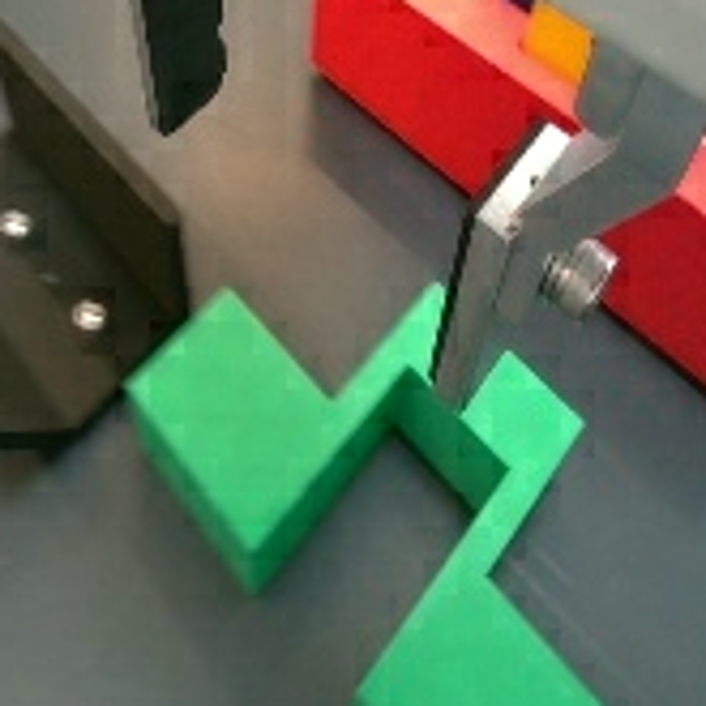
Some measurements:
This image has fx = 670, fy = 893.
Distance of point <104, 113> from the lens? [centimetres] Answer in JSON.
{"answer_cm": 30.6}
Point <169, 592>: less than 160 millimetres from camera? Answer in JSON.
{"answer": false}
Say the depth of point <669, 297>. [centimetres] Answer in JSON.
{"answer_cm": 25.9}
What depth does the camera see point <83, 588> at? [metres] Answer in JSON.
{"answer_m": 0.210}
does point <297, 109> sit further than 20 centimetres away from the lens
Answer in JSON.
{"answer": true}
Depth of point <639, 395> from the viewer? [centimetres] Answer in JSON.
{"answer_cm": 26.7}
